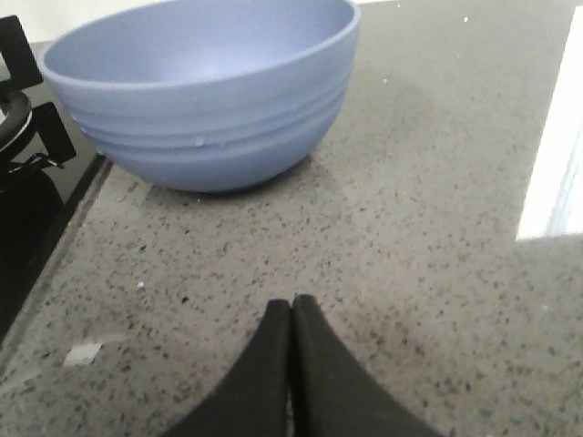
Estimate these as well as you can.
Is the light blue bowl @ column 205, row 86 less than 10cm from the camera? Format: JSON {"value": false}
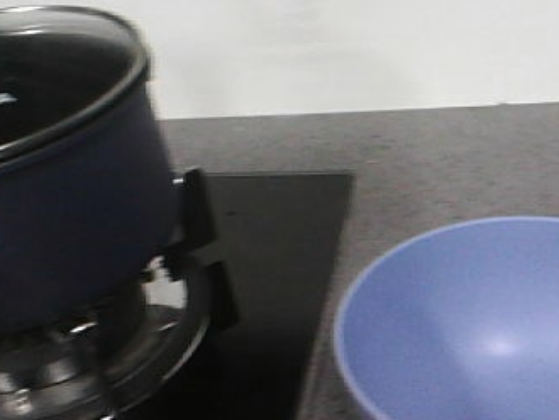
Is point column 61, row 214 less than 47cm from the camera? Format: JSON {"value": true}
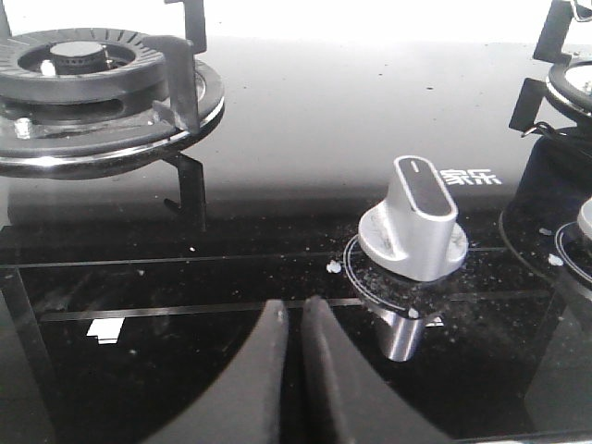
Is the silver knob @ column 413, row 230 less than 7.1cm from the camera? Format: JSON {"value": false}
